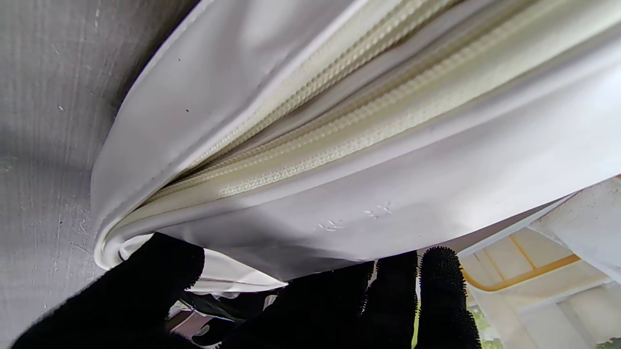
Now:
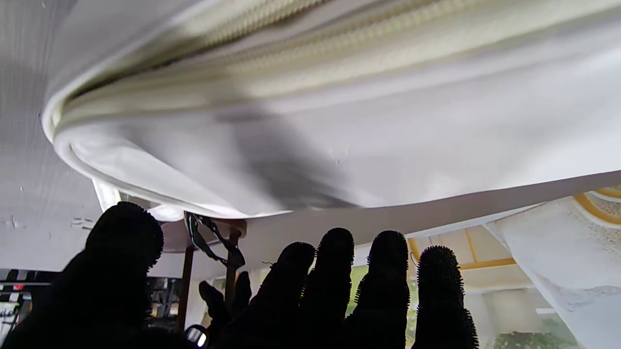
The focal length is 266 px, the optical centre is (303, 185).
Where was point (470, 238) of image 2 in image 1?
[519, 245]
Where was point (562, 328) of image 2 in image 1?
out of view
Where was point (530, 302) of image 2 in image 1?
[614, 298]
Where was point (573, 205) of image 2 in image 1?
[617, 183]
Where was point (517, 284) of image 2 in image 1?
[591, 282]
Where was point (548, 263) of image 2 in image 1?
[616, 249]
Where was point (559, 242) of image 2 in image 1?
[617, 223]
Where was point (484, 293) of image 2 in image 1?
[558, 301]
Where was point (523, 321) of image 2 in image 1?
[615, 322]
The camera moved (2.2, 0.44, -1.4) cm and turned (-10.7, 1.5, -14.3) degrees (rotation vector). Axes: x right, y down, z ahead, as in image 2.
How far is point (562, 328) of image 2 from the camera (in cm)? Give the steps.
In image 1: out of view, so can't triangulate
Estimated depth ≈ 41.3 cm
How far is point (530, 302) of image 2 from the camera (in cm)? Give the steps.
In image 1: (614, 298)
Lens distortion: too large to triangulate
Estimated depth ≈ 44.6 cm
